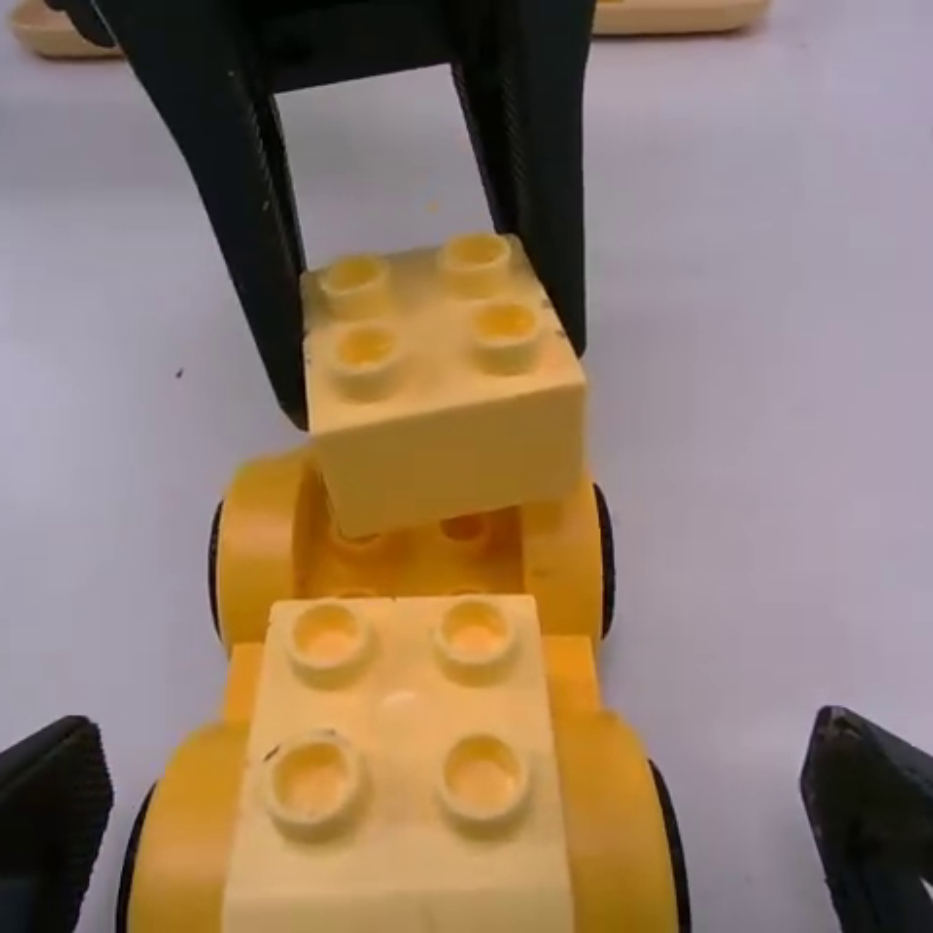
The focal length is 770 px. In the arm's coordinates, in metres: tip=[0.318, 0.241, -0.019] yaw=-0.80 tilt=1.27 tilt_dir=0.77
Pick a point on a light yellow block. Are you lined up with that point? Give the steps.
Light yellow block: pixel (399, 801)
Spot straight below the gripper: (453, 754)
Gap right in the image ≈ -0.005 m
Gap up in the image ≈ -0.014 m
Image right, in the arm's axes = (cos(yaw), sin(yaw)) = (cos(-0.80), sin(-0.80)) = (0.697, -0.717)
Image up, in the arm's axes = (-sin(yaw), cos(yaw)) = (0.717, 0.697)
Move = gap right · image right + gap up · image up = -0.005 · (0.697, -0.717) + (-0.014) · (0.717, 0.697) = (-0.014, -0.006) m
Goal = tip + move = (0.318, 0.241) + (-0.014, -0.006) = (0.304, 0.235) m
Distance to move = √((-0.014)² + (-0.006)²) = 0.015 m
Lined up (within 0.02 m)? 0.015 < 0.02, so yes
